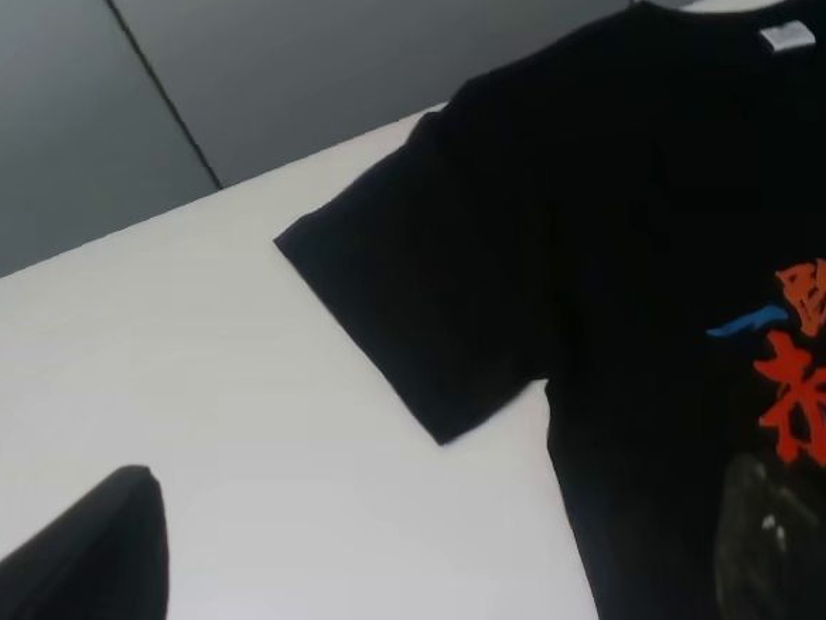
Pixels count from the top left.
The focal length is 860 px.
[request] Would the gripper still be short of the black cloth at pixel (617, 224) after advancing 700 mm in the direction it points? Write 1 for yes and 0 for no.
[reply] 0
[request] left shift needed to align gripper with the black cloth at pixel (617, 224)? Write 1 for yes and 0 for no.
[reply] 0
